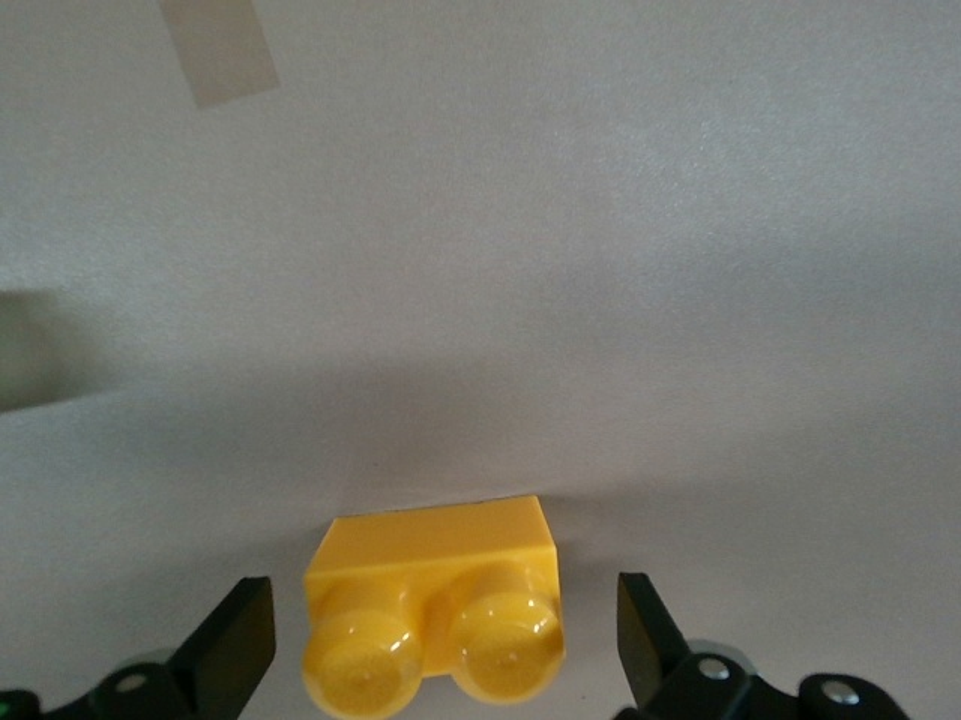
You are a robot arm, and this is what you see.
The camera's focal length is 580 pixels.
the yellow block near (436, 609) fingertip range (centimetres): 2.2
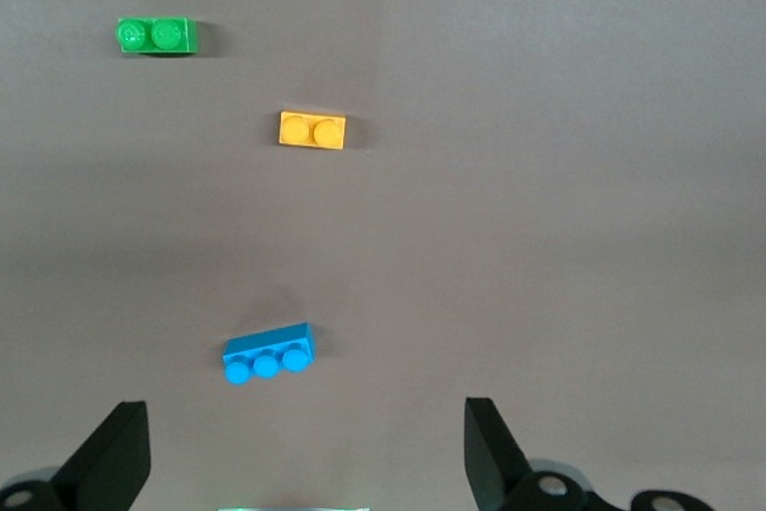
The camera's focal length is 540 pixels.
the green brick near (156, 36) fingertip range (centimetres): 41.4
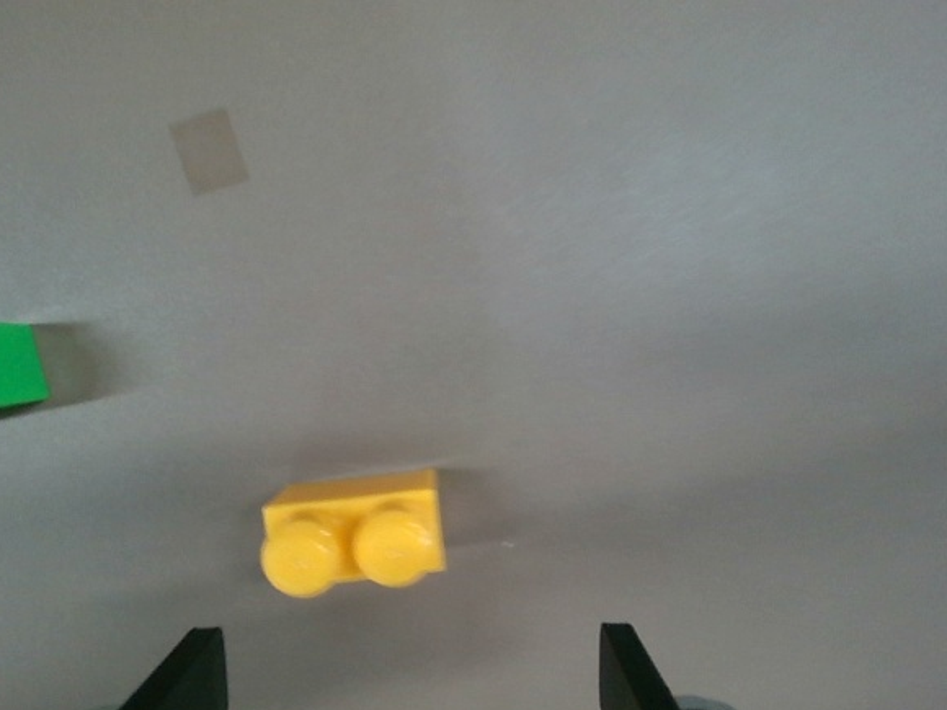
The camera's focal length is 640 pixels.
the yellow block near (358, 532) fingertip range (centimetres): 6.5
